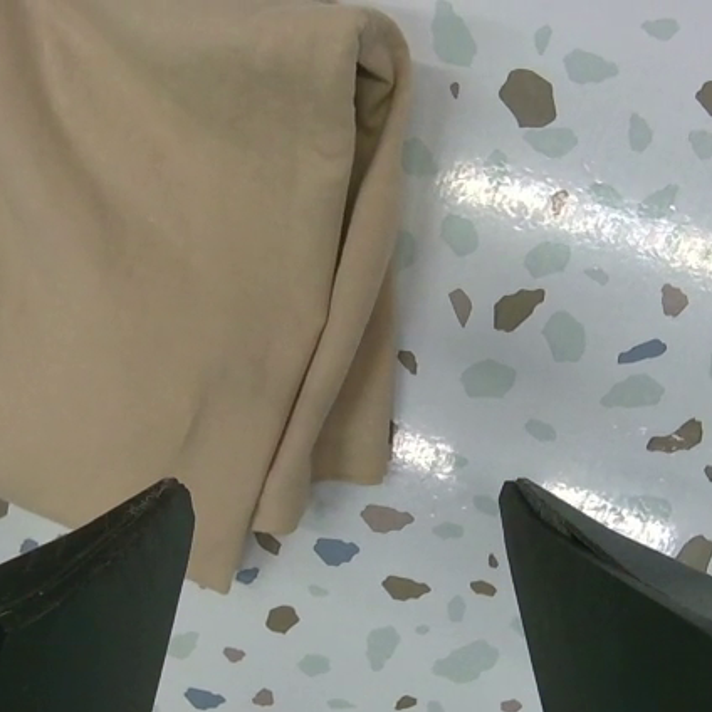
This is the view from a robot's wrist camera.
### Distance from the jaw tips to the tan cloth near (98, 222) along the approach axis?
[A] 128 millimeters
[B] 225 millimeters
[C] 693 millimeters
[D] 395 millimeters
[A] 128 millimeters

### Which way to the tan cloth from the tool tip, left or right?
[A] left
[B] right
[A] left

